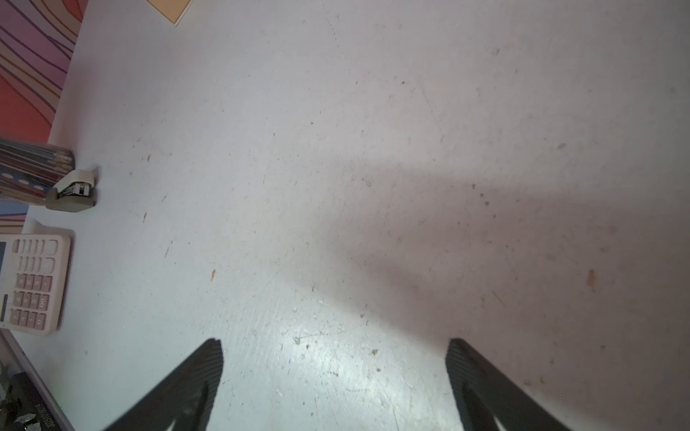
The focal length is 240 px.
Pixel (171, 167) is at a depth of ten inches.
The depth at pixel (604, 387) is four inches.
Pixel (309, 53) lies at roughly eight inches from the camera.
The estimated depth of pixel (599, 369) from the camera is four inches.
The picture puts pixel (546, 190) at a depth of five inches.
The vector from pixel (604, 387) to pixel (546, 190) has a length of three inches.
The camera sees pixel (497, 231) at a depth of five inches.
